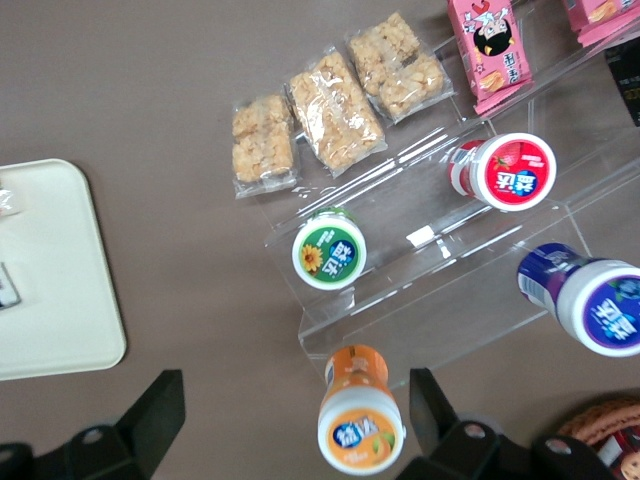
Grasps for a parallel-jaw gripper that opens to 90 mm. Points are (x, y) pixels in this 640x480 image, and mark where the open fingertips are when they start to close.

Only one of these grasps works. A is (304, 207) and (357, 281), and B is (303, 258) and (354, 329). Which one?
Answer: A

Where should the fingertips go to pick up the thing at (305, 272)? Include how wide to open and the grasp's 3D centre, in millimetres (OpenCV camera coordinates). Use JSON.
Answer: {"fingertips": [[284, 237], [376, 254]], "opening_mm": 75, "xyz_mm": [5, 4, 313]}

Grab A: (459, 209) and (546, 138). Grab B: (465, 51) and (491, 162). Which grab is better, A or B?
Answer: A

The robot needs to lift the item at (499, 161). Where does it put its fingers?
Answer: [[493, 115], [517, 221]]

